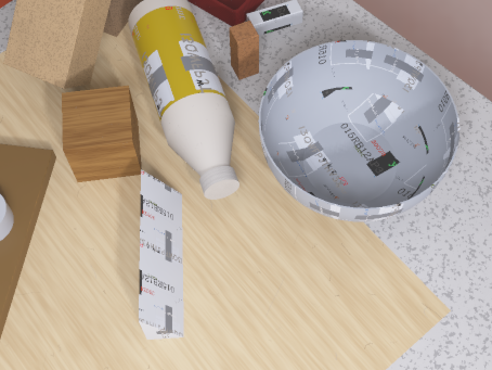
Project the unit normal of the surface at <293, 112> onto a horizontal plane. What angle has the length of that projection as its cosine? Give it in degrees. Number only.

40

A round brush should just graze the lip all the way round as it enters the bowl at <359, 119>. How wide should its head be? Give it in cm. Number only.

15.6

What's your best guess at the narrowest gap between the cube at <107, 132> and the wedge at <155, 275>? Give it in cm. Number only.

2.2

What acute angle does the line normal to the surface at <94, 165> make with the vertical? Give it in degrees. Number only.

90

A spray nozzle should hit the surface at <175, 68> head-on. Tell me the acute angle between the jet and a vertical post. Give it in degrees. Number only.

12

